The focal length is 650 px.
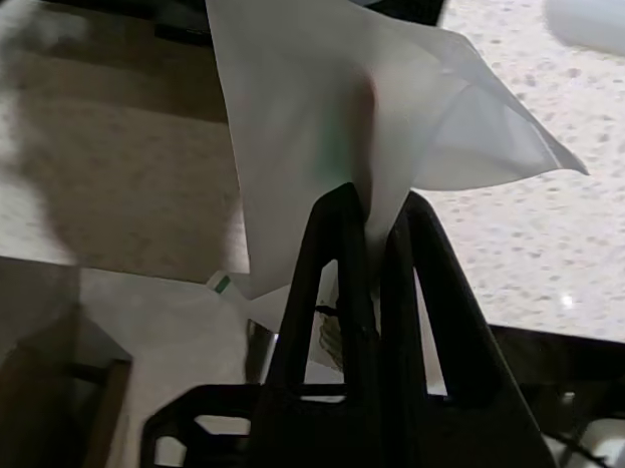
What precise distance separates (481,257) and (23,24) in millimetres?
199

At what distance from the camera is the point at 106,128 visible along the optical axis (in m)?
0.245

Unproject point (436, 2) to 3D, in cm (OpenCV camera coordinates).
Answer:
(3.7, -6.9, 19.4)

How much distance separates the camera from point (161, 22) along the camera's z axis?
0.219 meters

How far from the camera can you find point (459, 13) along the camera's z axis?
0.775 ft

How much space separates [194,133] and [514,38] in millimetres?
125

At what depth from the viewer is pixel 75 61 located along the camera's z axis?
9.12 inches

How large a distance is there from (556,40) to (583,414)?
313 millimetres

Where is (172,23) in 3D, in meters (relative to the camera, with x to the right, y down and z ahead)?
(-0.047, -0.071, 0.219)

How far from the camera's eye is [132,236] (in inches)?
10.47

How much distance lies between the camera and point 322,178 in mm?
129

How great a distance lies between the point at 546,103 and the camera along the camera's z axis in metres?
0.256

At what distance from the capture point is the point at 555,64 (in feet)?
0.815

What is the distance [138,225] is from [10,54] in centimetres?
7.8
